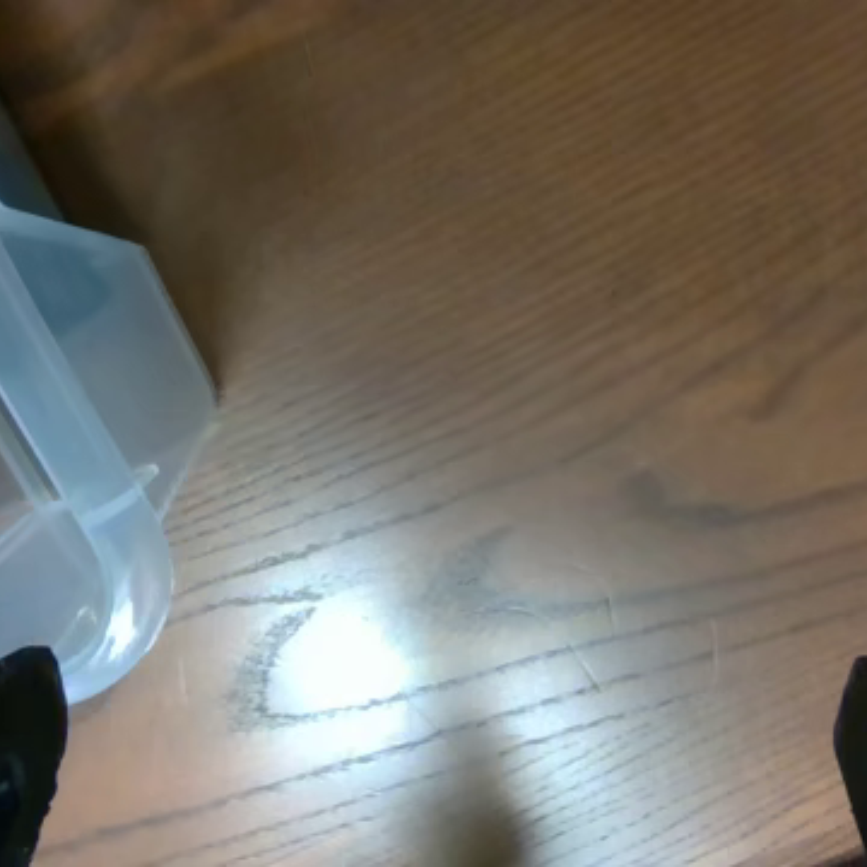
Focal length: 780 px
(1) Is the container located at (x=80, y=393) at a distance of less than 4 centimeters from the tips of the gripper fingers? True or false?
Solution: false
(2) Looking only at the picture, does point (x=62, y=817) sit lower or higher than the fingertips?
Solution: lower
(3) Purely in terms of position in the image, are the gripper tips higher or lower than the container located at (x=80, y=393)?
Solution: lower
